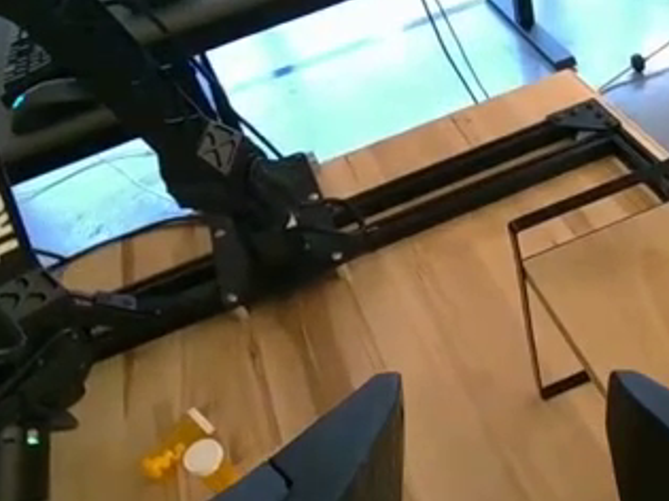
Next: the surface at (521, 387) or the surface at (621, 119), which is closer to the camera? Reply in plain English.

The surface at (521, 387) is the nearer one.

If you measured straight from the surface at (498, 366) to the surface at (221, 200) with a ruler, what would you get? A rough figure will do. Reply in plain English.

roughly 11 inches

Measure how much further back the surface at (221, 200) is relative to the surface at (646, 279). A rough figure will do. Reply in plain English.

Around 10 inches, I think.

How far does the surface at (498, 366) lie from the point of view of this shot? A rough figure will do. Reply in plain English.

Estimated at 22 inches.

